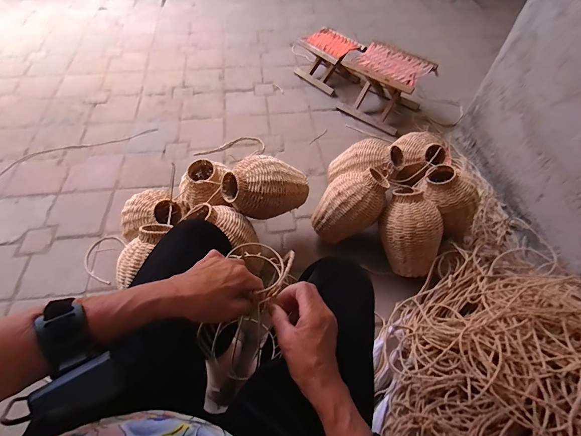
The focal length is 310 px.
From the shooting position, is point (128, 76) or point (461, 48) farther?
point (461, 48)

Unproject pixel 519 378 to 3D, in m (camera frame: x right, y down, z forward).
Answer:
(0.476, 0.333, 0.634)

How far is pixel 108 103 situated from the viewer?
1.488m

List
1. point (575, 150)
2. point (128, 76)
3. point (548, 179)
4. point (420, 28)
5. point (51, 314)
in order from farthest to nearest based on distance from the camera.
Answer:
point (420, 28), point (128, 76), point (548, 179), point (575, 150), point (51, 314)

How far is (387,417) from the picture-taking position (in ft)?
2.520

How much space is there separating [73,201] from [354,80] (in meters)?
1.426

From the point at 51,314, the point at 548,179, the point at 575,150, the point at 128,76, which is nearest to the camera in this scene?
the point at 51,314

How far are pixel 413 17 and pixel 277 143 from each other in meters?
1.622

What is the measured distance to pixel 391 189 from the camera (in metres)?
0.931

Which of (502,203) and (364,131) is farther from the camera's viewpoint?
(364,131)

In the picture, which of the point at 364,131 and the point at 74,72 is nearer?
the point at 364,131

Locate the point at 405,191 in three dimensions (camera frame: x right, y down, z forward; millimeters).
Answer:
(346, -79, 920)

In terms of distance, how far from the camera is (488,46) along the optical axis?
1.830m

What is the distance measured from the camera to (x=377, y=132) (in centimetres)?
139.2

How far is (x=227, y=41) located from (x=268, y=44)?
249mm

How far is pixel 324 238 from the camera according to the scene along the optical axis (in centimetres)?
98.3

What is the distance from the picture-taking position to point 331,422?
0.317 m

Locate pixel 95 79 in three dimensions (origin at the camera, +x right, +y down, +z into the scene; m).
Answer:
(-1.015, -0.720, 1.584)

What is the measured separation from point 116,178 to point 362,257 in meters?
0.997

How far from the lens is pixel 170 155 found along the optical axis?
4.241 ft

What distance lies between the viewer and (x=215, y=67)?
169.6cm

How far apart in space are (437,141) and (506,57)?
1.406ft

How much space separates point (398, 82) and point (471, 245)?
70.5cm
